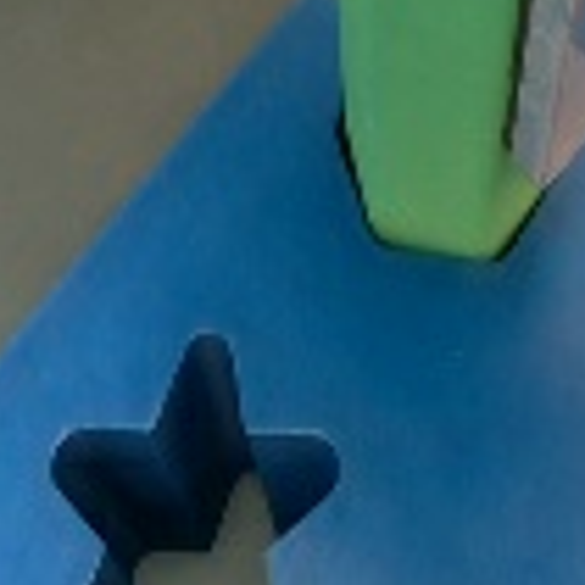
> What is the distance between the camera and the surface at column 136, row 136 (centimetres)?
23.7 cm.
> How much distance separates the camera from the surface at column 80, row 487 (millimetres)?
157 mm.
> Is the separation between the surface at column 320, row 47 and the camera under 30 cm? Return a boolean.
True
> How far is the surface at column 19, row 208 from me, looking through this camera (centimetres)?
23.2 cm.
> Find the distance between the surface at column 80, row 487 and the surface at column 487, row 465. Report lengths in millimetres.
70 mm.
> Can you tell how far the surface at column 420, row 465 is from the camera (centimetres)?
14.1 cm.
